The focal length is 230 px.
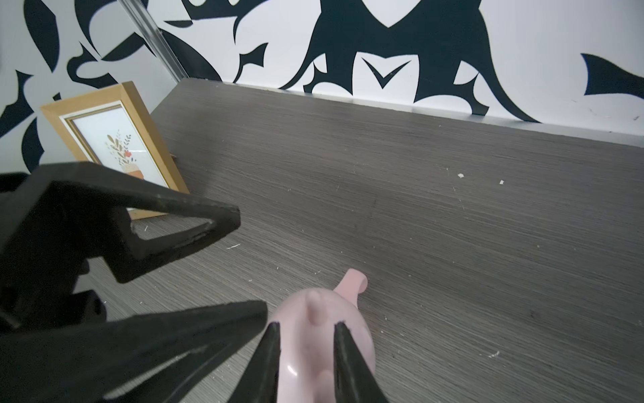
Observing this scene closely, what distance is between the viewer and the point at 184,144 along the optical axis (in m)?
0.51

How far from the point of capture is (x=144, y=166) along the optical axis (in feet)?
1.18

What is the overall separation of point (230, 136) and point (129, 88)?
198 millimetres

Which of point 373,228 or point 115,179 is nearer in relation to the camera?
point 115,179

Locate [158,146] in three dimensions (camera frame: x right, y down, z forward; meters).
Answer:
(-0.231, -0.080, 0.344)

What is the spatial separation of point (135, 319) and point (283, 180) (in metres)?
0.34

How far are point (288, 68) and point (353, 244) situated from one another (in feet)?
1.28

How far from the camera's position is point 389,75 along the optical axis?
40.6cm

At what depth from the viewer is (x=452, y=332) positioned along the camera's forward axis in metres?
0.25

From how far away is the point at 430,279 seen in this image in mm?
275

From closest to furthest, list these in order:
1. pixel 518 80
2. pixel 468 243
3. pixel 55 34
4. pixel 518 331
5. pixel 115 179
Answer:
pixel 115 179 < pixel 518 331 < pixel 468 243 < pixel 518 80 < pixel 55 34

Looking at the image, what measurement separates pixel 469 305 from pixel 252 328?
0.890 feet

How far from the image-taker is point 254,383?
0.208ft

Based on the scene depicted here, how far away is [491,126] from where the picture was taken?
0.36 metres

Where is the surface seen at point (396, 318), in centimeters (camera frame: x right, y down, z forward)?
(10.1, 12.6, 26.3)

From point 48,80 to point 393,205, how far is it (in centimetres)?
71.5

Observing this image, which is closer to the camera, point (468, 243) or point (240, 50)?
point (468, 243)

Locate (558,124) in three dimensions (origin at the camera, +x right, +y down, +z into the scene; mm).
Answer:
(376, -111, 340)

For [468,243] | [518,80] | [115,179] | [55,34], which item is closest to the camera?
[115,179]

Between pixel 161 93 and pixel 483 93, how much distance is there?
0.78 m

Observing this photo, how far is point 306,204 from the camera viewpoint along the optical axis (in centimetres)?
36.5

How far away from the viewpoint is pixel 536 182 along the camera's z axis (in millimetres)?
304

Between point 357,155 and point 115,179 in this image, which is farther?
point 357,155
